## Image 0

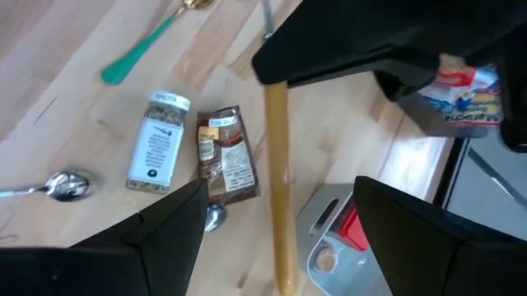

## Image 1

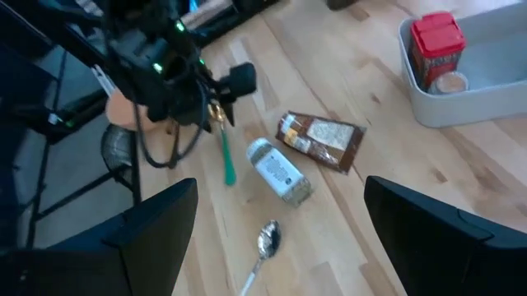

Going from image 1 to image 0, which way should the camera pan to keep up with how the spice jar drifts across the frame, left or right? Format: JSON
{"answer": "left"}

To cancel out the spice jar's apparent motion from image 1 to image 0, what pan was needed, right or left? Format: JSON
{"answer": "left"}

